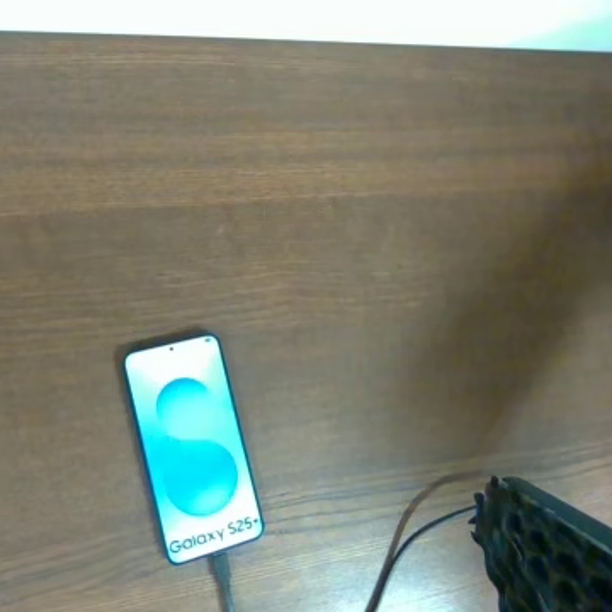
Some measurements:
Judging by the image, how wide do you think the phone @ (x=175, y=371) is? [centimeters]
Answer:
~7.3 centimeters
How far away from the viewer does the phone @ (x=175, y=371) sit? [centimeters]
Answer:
~41.4 centimeters
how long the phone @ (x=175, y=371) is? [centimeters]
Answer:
~15.6 centimeters
